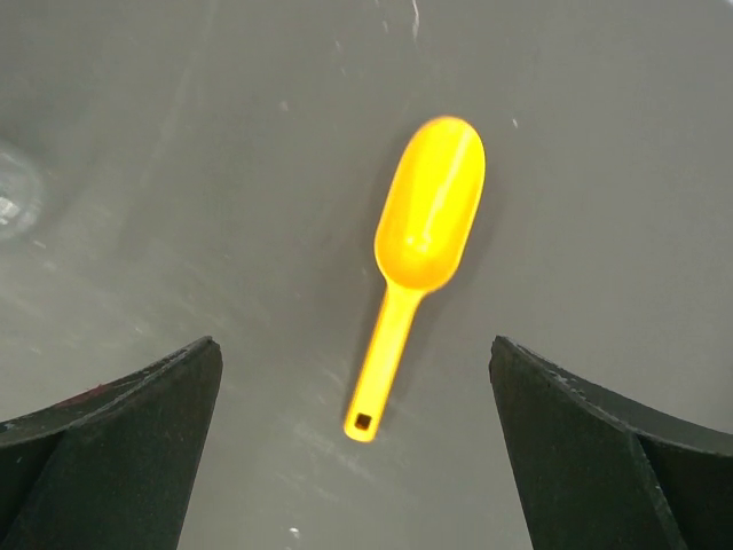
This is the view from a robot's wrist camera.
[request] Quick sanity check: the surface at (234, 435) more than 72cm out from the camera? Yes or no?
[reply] No
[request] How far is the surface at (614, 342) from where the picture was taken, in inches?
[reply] The depth is 14.6in.
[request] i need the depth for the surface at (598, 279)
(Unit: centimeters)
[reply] Around 37.2cm.
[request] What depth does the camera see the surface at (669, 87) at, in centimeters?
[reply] 39.4cm.
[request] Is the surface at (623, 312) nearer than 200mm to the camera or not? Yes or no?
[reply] No
